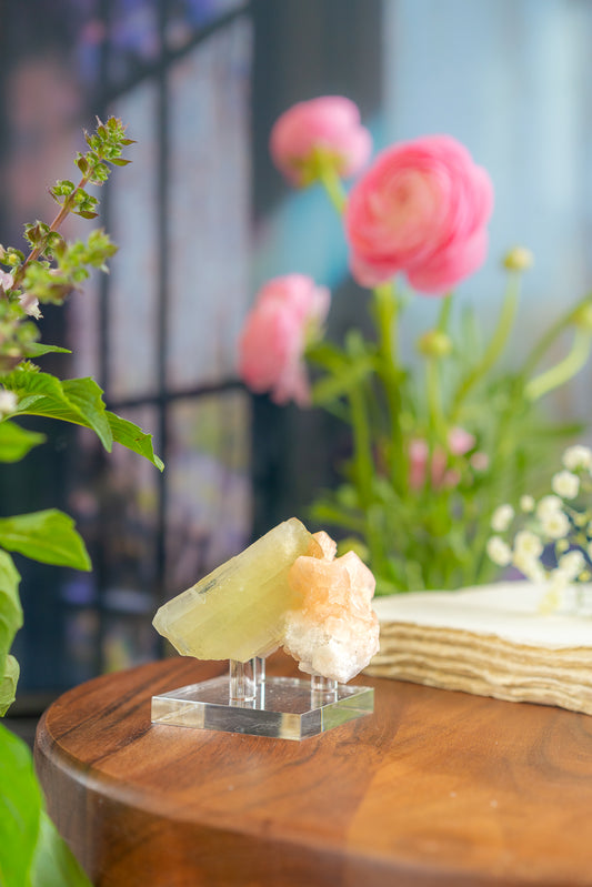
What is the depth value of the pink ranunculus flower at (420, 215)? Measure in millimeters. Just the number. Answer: 566
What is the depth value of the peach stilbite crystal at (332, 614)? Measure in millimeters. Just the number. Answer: 365
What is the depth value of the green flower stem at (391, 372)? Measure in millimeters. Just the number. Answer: 622
